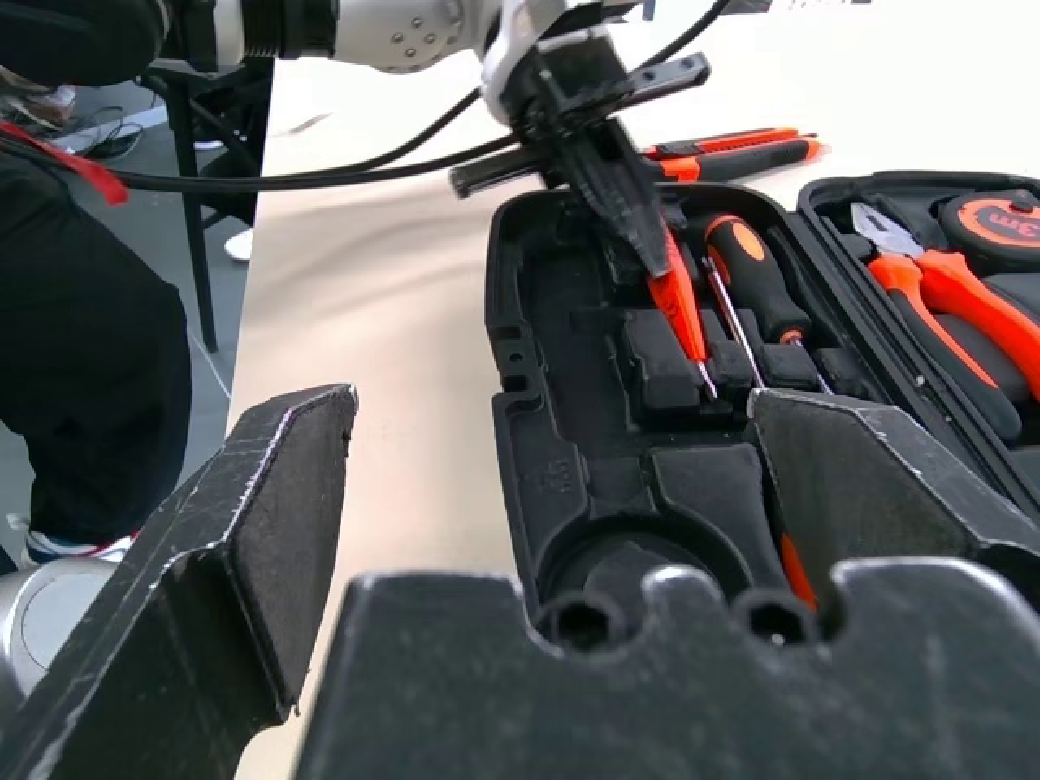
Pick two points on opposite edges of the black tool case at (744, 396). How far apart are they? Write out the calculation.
True span ≈ 15.3 cm
Edge pixels: (495, 408), (956, 387)
Span in the image = √((956 - 495)² + (408 - 387)²) = 461 px
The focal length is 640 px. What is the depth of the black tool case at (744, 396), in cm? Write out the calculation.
Depth = focal length × true span / span in the image = 640 × 15.3 / 461 = 21.2 cm
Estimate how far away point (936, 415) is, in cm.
20.8
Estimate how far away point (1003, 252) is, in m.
0.267
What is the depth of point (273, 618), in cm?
6.4
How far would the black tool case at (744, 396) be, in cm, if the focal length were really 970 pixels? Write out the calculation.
Depth = focal length × true span / span in the image = 970 × 15.3 / 461 = 32.2 cm
